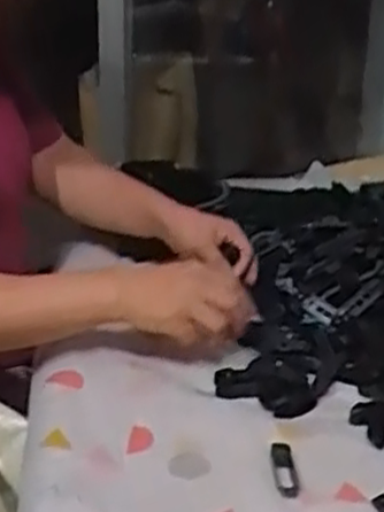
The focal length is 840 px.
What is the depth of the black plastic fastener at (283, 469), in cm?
65.5
